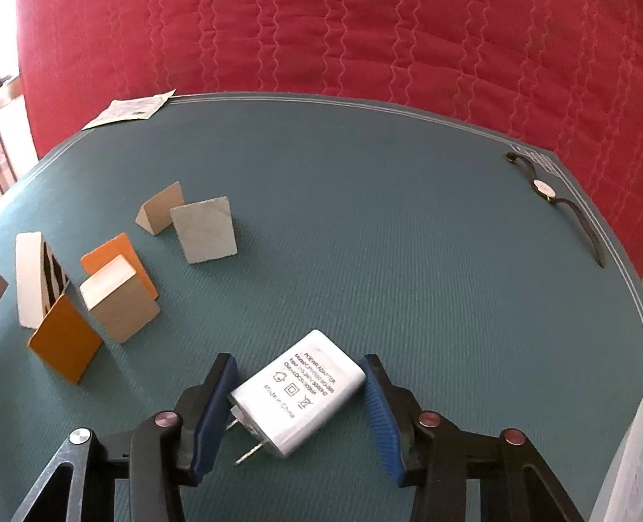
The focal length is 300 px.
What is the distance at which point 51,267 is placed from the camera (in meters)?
0.129

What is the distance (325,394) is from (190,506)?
0.071 meters

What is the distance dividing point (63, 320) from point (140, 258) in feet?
0.248

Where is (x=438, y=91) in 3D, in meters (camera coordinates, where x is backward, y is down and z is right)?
(-0.379, -0.253, 0.178)

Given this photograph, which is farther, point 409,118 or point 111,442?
point 409,118

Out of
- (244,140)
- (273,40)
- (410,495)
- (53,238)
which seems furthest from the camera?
(273,40)

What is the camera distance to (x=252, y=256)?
171 millimetres

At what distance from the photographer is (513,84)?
335mm

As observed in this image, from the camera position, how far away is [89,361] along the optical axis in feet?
0.370

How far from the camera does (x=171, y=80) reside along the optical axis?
0.416 m

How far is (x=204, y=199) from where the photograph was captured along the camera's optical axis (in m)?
0.210

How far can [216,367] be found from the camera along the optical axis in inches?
3.92

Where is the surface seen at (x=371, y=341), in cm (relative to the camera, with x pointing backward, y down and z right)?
(-13.8, 3.7, 2.4)

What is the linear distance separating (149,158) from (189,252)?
0.568 feet

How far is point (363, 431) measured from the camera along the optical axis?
10.8 centimetres

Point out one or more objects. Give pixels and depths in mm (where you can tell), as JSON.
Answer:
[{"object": "paper packet", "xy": [132, 108], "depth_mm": 367}, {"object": "white power adapter", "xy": [300, 393], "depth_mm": 98}, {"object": "clear plastic container", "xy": [639, 465]}, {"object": "wristwatch", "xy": [543, 189], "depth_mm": 259}]

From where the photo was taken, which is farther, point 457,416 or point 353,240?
point 353,240

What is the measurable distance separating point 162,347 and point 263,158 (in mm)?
184
